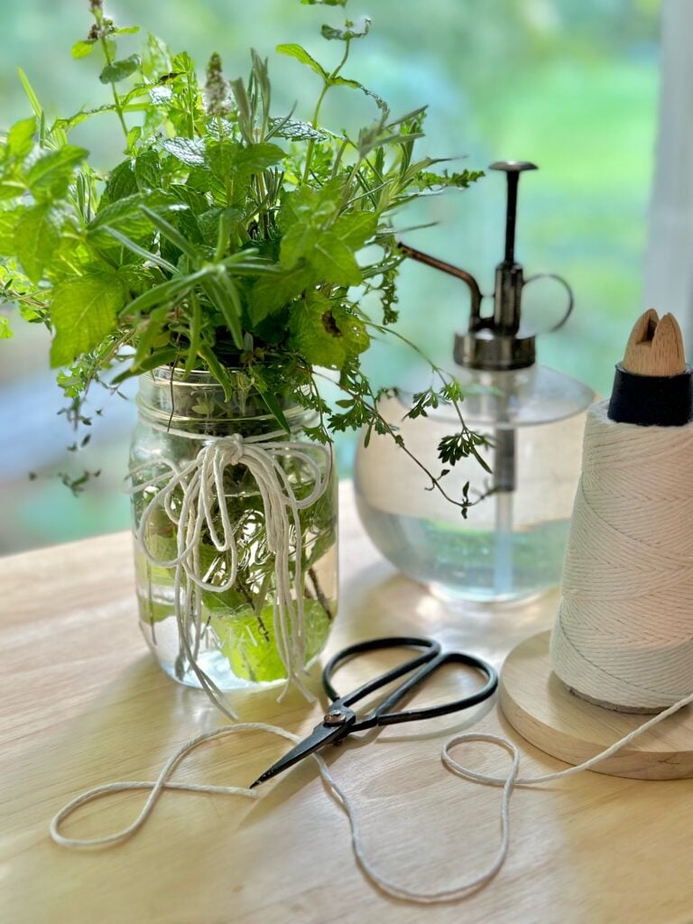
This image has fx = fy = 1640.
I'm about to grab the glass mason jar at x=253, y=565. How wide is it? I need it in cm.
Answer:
7.7 cm
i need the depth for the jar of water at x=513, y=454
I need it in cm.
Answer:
71.3 cm
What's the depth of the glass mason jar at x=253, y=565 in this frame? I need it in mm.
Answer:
623 mm
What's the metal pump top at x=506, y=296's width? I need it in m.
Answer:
0.076 m
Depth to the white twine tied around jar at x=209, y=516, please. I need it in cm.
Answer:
60.0 cm
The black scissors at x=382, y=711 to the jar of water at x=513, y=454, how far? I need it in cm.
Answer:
13.8 cm
